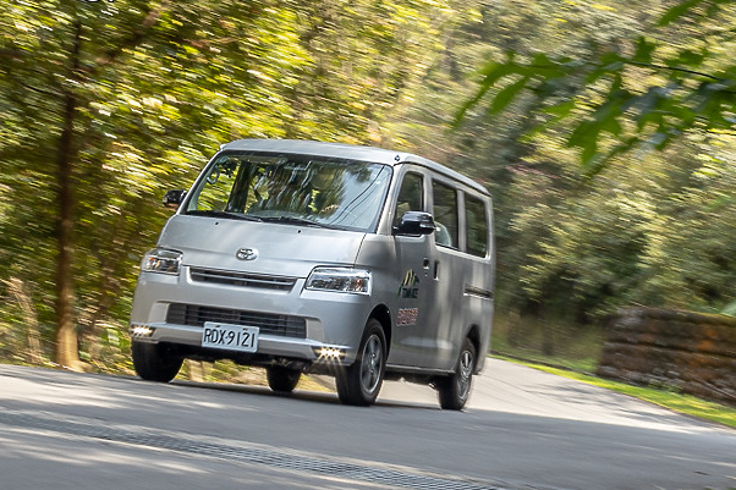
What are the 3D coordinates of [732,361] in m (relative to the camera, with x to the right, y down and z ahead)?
(5.62, 1.79, 21.49)

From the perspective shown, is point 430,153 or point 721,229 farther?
point 430,153

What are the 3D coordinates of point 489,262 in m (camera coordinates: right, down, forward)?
(1.26, 0.18, 14.46)

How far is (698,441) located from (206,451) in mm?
6473

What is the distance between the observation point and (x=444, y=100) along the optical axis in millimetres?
31053

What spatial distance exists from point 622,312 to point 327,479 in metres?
19.1

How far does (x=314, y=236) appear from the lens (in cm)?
1110

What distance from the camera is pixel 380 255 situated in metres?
11.3

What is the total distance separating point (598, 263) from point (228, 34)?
1474cm

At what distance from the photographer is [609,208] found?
28003mm

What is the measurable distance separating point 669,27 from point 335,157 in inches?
302

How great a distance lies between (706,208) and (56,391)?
16837 mm

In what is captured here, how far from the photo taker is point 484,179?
32465mm

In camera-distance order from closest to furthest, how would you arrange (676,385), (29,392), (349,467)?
(349,467)
(29,392)
(676,385)

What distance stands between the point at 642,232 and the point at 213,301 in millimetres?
17365

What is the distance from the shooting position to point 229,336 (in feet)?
35.8

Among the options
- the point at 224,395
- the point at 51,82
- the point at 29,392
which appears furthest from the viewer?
the point at 51,82

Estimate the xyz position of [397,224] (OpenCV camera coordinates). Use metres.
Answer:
(0.25, -0.17, 11.73)

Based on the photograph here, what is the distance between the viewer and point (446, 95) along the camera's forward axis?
31694 millimetres

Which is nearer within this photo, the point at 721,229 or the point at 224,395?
the point at 224,395

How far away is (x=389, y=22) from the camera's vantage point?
18529 mm

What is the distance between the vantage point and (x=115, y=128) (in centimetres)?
1502

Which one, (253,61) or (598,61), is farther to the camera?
(253,61)
